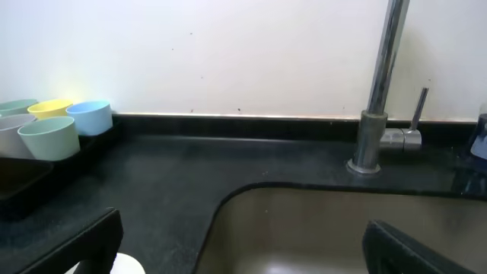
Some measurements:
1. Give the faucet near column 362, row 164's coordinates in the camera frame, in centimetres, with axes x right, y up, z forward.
[18.8, -3.8, 38.7]
